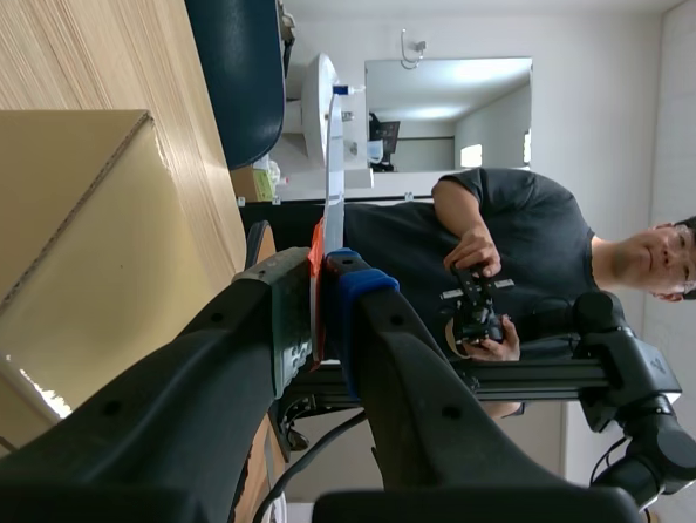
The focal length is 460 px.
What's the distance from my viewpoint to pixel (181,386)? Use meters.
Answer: The photo places pixel (181,386) at a depth of 0.07 m.
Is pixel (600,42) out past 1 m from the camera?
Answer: Yes
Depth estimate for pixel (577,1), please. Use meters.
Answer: The range from the camera to pixel (577,1) is 2.24 m.
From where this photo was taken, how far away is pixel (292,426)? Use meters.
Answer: The photo places pixel (292,426) at a depth of 0.93 m.
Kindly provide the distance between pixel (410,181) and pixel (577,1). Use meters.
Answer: The actual distance between pixel (410,181) and pixel (577,1) is close to 1.23 m.
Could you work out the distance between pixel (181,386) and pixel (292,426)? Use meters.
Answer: Pixel (292,426) lies at a distance from pixel (181,386) of about 0.92 m.
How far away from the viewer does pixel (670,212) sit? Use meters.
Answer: Seen from the camera, pixel (670,212) lies at a depth of 2.37 m.
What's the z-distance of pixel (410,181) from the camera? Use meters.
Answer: The range from the camera to pixel (410,181) is 2.60 m.
